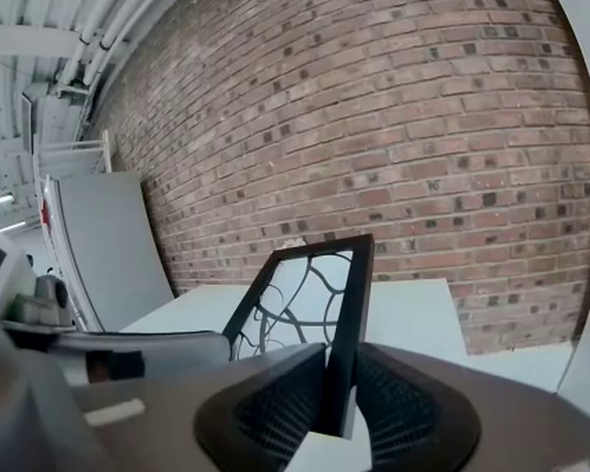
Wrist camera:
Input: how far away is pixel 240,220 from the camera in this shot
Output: 0.917 m.
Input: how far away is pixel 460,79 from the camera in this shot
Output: 0.396 m.
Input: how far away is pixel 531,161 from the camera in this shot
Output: 0.343 m.
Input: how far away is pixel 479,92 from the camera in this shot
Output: 0.377 m.
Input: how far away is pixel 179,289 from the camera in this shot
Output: 1.373 m.
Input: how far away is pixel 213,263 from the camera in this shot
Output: 1.096 m.
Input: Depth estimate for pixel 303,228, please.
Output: 0.772 m.
